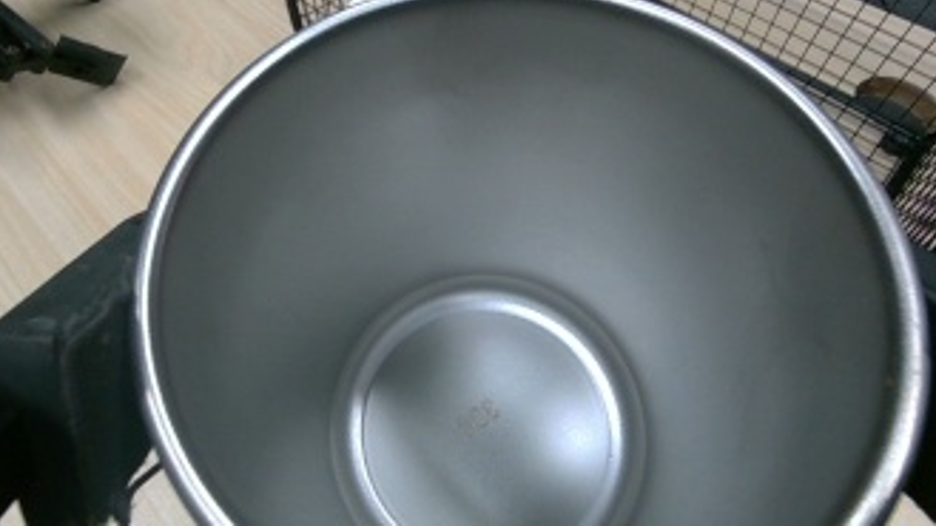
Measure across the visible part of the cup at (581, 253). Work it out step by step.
Physical span ~ 8.3 cm
Edges: (140, 253), (911, 253)
Apparent span = 911 - 140 = 771 px
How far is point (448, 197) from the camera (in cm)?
10.2
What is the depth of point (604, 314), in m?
0.103
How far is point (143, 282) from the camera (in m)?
0.066
